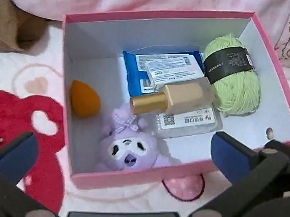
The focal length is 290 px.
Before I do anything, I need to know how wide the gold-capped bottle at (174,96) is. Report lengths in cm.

My estimate is 4.1 cm.

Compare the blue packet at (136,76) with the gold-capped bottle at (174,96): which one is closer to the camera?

That would be the gold-capped bottle.

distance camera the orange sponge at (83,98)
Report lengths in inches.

Somewhere near 14.9 in.

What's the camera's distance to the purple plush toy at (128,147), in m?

I'd estimate 0.342 m.

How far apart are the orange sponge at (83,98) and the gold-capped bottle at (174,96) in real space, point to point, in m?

I'd say 0.120 m.

